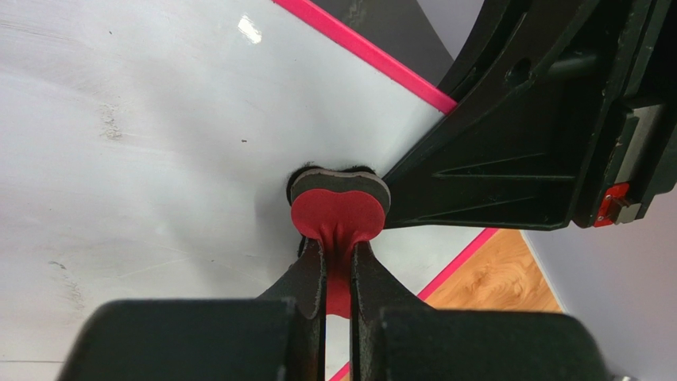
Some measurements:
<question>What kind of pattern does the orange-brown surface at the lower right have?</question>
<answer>Wood grain</answer>
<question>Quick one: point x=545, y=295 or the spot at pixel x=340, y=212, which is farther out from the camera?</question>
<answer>point x=545, y=295</answer>
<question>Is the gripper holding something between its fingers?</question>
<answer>Yes, the gripper is pinching a soft item between its fingers.</answer>
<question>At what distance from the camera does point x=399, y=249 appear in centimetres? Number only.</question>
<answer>15.7</answer>
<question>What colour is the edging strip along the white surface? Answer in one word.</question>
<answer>Pink</answer>
